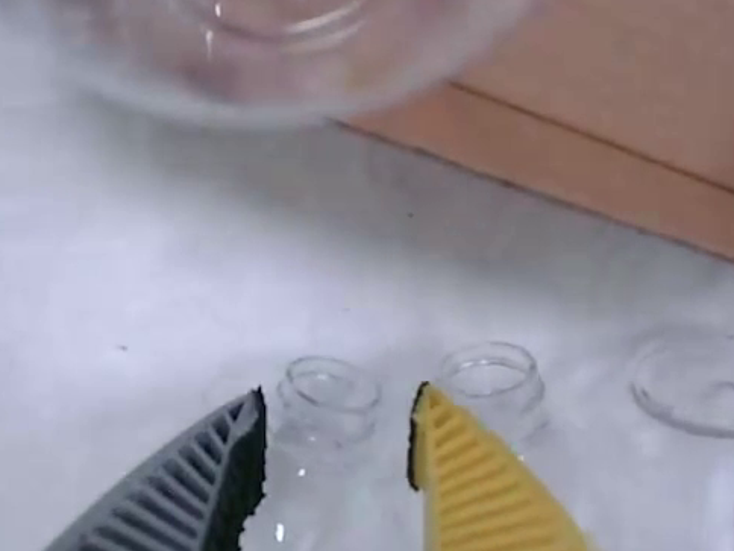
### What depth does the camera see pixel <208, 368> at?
0.140 m

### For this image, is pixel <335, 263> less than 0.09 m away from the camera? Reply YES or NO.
NO

